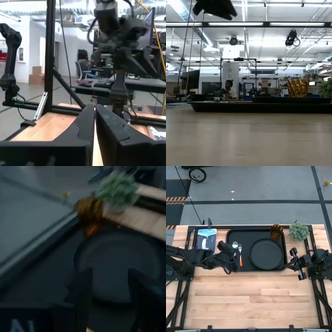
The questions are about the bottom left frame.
Input: How far are the tips of the gripper jaws from the plate seen at (123,260)?
Output: about 13.5 inches
